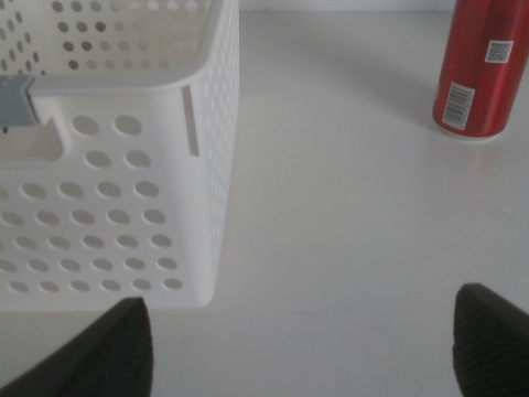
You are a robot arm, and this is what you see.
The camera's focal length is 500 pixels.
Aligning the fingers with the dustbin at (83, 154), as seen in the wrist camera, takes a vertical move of 0.012 m up.
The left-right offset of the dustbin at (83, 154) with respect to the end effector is 0.089 m to the left.
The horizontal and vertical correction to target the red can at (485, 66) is 0.124 m to the right and 0.029 m up.
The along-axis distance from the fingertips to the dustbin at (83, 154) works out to 0.097 m.
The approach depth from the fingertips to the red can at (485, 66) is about 0.237 m.
